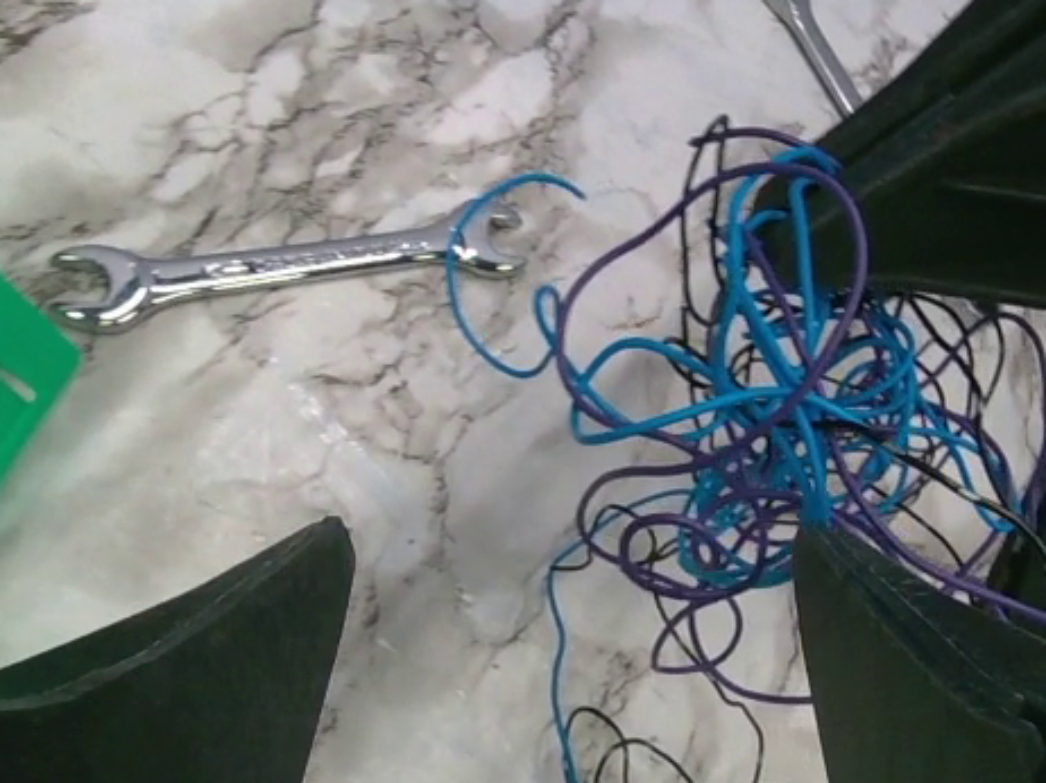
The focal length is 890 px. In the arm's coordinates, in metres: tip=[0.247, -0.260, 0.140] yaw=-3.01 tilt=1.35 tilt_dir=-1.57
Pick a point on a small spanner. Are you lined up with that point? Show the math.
Small spanner: pixel (143, 286)
Going straight down, the gripper lands at: (369, 671)
Error right in the picture ≈ -0.077 m
Error up in the picture ≈ 0.095 m
Picture right, in the arm's axes = (cos(yaw), sin(yaw)) = (cos(-3.01), sin(-3.01)) = (-0.991, -0.131)
Picture up, in the arm's axes = (-sin(yaw), cos(yaw)) = (0.131, -0.991)
Move = error right · picture right + error up · picture up = -0.077 · (-0.991, -0.131) + 0.095 · (0.131, -0.991) = (0.089, -0.084) m
Goal = tip + move = (0.247, -0.260) + (0.089, -0.084) = (0.336, -0.344) m
Length of the move = √(0.089² + (-0.084)²) = 0.122 m
Lined up (within 0.02 m)? 0.122 ≥ 0.02, so no
